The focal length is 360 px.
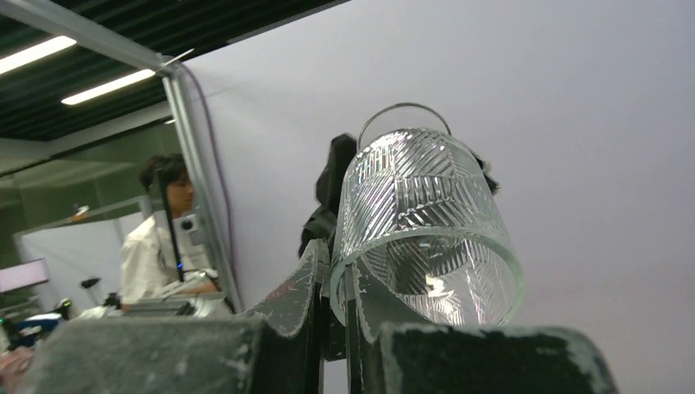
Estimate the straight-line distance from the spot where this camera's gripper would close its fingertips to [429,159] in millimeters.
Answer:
52

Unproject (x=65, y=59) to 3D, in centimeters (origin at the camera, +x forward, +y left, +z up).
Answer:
(258.5, 208.6, 103.0)

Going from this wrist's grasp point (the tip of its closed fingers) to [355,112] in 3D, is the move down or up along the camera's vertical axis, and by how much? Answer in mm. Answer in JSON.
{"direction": "up", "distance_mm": 197}

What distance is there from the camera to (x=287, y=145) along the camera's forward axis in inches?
29.58

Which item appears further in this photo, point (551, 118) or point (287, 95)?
point (287, 95)

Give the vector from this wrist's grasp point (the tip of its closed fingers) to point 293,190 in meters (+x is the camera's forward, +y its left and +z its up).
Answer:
(0.608, 0.111, 0.040)

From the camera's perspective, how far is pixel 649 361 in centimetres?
65.3

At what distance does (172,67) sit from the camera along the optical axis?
0.75 meters

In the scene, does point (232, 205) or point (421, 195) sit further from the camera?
point (232, 205)

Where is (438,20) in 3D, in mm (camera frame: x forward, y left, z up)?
(677, -174, 344)

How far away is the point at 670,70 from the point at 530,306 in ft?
1.59

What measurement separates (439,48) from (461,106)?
0.389 feet

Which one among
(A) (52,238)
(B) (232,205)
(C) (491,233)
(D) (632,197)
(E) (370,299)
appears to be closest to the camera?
(E) (370,299)

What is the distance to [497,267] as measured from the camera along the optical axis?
14.1 centimetres

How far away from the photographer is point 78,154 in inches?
146.61

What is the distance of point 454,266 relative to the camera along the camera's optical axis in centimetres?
15.9

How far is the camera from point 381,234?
117 mm

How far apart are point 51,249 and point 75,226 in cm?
25.6

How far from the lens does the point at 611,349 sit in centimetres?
66.4

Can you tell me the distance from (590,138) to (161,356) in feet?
2.54

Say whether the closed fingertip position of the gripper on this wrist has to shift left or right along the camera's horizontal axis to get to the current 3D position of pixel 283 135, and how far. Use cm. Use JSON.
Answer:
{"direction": "left", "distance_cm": 13.1}

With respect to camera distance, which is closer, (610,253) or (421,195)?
(421,195)

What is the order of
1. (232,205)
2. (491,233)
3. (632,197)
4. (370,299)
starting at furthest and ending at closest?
1. (232,205)
2. (632,197)
3. (491,233)
4. (370,299)

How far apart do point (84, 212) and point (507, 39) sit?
12.649 ft

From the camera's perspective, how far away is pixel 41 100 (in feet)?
9.94

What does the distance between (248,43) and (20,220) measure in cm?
437.6

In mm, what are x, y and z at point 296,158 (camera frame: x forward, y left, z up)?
(750, 109, 87)
